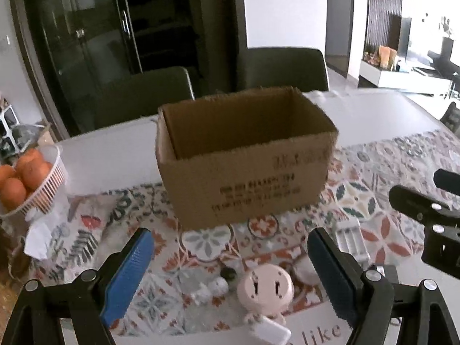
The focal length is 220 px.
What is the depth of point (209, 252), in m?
0.316
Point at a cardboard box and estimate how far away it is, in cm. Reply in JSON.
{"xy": [237, 157], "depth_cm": 24.9}
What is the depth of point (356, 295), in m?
0.062
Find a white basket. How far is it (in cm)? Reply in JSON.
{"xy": [42, 199], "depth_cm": 35.0}
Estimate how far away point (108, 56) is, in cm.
121.9
